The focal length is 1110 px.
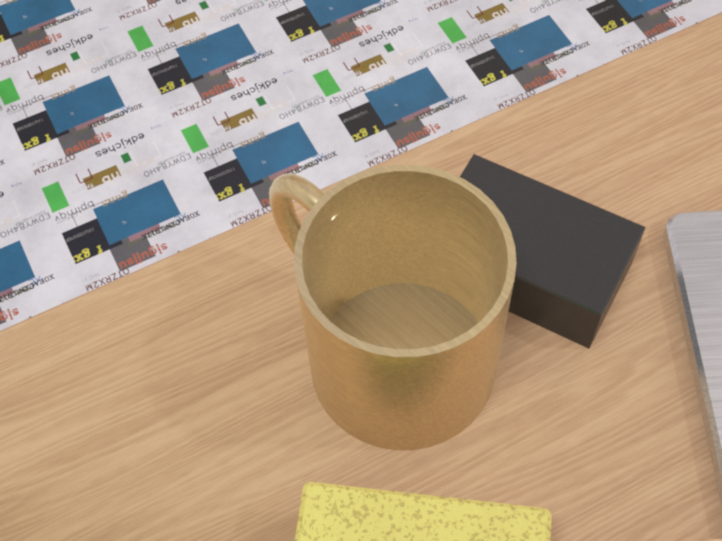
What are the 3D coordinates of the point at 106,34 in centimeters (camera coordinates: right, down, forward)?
(-32.2, -29.8, 140.5)

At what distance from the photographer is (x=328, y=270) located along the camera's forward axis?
18.20 inches

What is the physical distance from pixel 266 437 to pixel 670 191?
0.736 ft

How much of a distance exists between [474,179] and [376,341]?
8.5 cm

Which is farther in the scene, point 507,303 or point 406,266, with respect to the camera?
point 406,266

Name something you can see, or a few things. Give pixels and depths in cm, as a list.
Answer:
- mug (399,293): 50.2 cm

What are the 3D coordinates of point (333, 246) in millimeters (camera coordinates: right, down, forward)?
(-11, -10, 451)

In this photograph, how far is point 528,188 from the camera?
0.493 m

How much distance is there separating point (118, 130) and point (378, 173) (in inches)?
37.86

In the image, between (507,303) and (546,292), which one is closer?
(507,303)

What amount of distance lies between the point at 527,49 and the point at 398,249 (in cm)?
95.4

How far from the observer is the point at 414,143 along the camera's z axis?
131.0 cm

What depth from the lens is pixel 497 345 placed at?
1.409ft

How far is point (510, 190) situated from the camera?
49.3cm

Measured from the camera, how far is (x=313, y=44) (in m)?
1.388

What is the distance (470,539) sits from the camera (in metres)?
0.410

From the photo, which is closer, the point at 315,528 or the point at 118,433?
the point at 315,528

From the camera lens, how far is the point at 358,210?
1.453 feet
